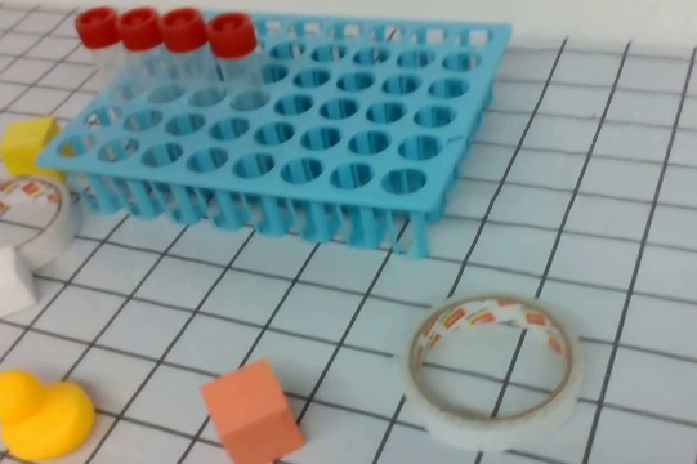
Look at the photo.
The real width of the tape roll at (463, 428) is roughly 9.0 centimetres.
